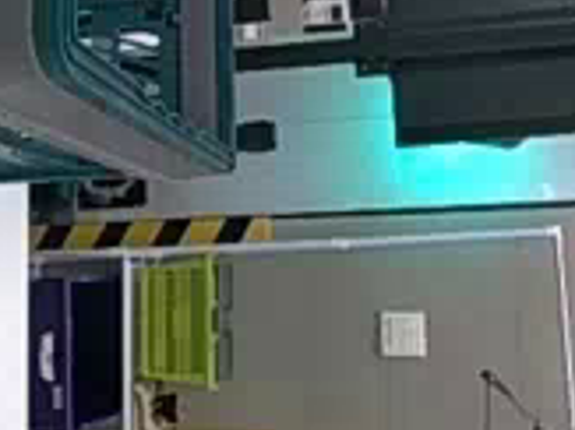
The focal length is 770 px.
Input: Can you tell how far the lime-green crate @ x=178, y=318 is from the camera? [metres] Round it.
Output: 2.00 metres.
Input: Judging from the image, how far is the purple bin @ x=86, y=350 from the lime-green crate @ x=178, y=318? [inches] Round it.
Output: Roughly 10 inches.
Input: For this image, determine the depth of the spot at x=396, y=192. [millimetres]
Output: It's roughly 2294 millimetres from the lens.
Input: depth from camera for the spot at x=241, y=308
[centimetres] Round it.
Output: It's about 232 centimetres away.
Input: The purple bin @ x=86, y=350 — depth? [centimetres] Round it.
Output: I'd estimate 200 centimetres.
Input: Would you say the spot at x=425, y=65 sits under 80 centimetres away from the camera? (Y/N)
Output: N
